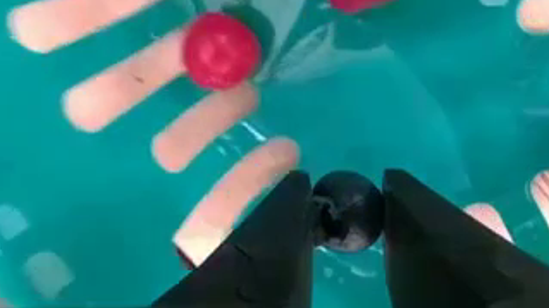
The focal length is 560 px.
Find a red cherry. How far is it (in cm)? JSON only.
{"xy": [222, 47], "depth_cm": 18.2}
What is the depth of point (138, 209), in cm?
16.3
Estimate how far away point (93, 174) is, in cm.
15.5
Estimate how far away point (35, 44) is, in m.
0.156
